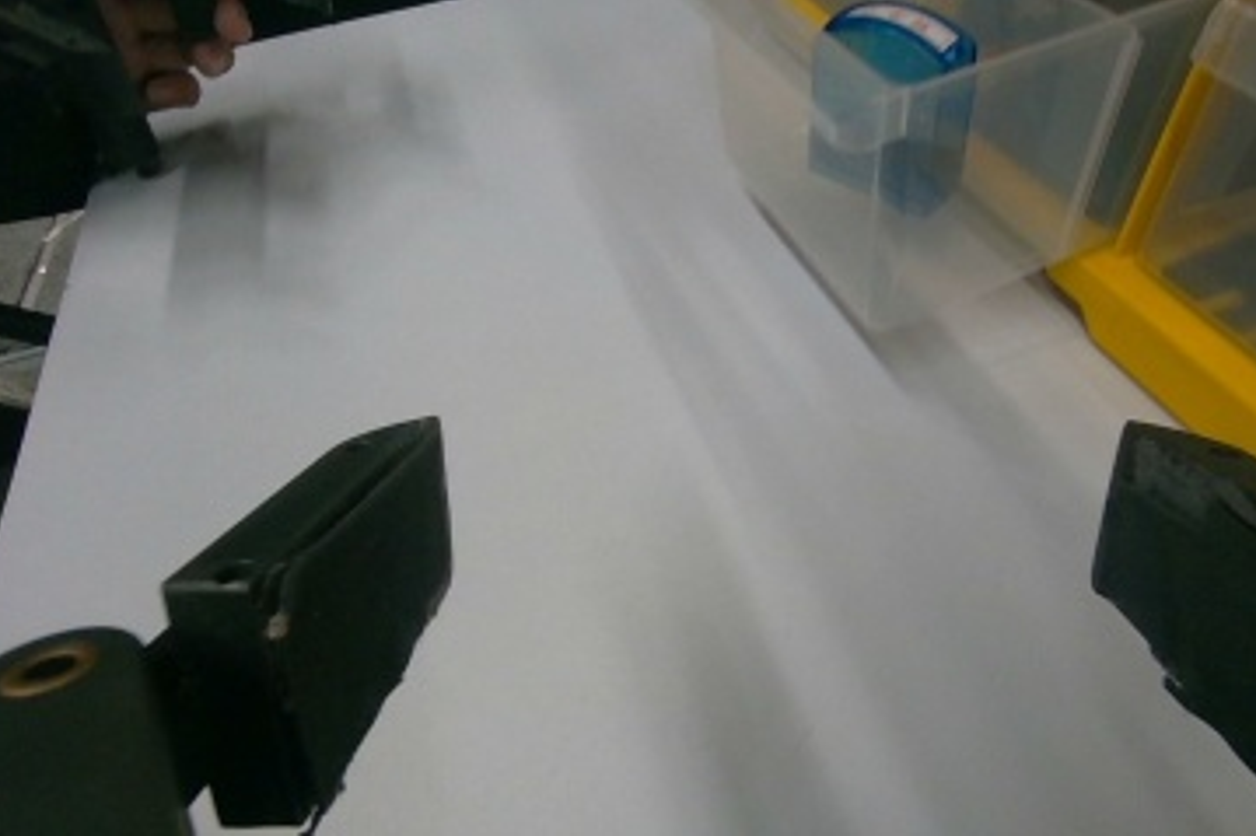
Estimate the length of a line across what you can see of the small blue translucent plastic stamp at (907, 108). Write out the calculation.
Actual span ≈ 3.7 cm
Opposite edges: (815, 96), (967, 117)
Span in the image = sqrt((967 - 815)^2 + (117 - 96)^2) = 153 px
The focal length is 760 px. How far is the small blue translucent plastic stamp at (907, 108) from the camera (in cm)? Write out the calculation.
Distance = focal length * actual span / span in the image = 760 * 3.7 / 153 = 18.4 cm
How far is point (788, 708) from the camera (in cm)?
18.6
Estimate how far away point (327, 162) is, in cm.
36.3
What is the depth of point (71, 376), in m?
0.284
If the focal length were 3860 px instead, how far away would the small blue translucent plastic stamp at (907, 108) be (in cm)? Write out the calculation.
Distance = focal length * actual span / span in the image = 3860 * 3.7 / 153 = 93.3 cm
